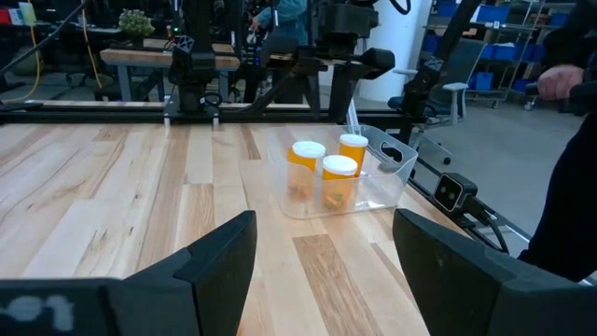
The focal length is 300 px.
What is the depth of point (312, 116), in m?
0.761
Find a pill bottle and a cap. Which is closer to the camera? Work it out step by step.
Pill bottle: at (340, 166), depth ≈ 39.5 cm
Cap: at (351, 139), depth ≈ 43.8 cm
Comparison: 39.5 < 43.8
Closer to the camera: pill bottle
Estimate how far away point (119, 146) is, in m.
0.560
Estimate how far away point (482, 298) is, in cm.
6.1
